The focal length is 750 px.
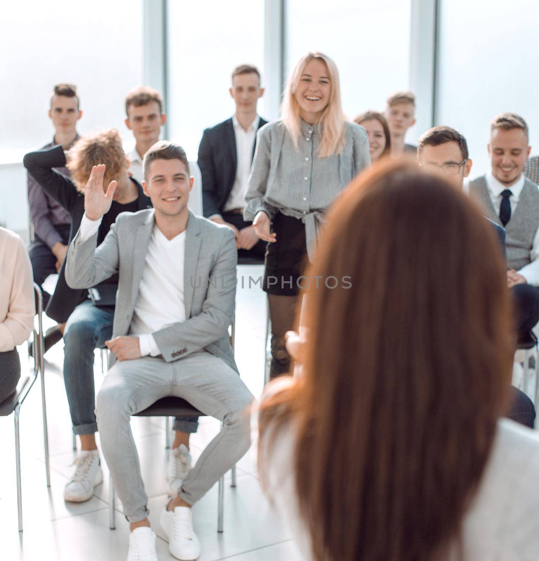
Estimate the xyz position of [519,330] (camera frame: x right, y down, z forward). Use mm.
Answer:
(1022, 206, 3066)

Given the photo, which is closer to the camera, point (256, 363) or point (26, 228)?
point (256, 363)

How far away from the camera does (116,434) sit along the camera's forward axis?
2406 millimetres

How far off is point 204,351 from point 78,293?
730mm

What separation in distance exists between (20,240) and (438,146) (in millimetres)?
1599

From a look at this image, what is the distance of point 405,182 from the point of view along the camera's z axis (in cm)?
78

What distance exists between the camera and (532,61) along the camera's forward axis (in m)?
5.22

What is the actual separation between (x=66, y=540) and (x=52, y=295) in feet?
3.54

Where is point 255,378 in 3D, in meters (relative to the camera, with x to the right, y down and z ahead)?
(-0.08, 0.54, 4.14)

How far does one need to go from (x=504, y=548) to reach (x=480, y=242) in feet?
1.04

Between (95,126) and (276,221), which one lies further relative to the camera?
(95,126)

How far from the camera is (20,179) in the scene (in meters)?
7.35

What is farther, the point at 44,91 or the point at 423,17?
the point at 44,91

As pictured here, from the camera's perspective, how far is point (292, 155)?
318cm

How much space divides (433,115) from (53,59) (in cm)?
399

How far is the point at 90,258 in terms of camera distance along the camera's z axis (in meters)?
2.70

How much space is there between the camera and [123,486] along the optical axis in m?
2.39

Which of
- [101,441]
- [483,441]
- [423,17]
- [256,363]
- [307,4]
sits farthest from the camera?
[307,4]

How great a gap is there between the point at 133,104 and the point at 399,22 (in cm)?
310

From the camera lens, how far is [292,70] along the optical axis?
326 centimetres

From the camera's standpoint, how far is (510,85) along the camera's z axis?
17.7 feet

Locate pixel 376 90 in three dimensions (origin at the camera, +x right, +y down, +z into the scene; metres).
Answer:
(0.94, -1.67, 6.56)

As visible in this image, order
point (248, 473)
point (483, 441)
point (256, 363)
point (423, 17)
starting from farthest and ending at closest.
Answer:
point (423, 17) > point (256, 363) > point (248, 473) > point (483, 441)
